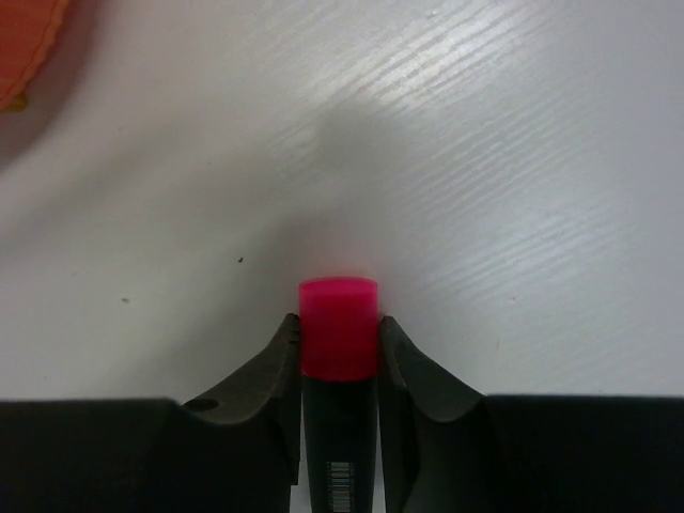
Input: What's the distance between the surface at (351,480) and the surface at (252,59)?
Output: 13.6 centimeters
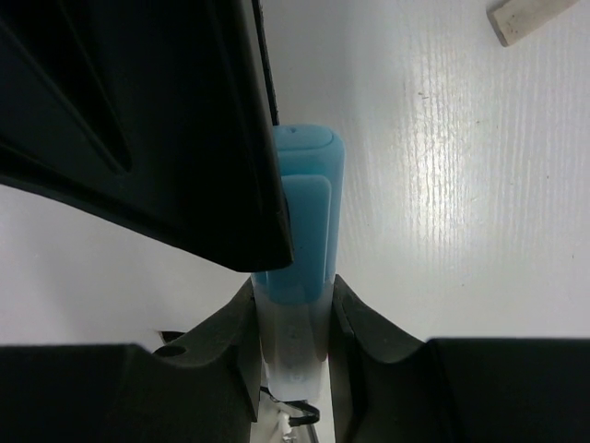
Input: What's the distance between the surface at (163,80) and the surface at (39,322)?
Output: 43.0 centimeters
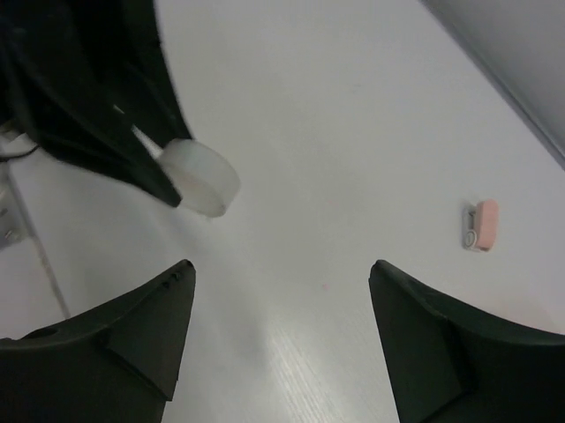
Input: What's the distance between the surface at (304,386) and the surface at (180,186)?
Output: 28.2 centimeters
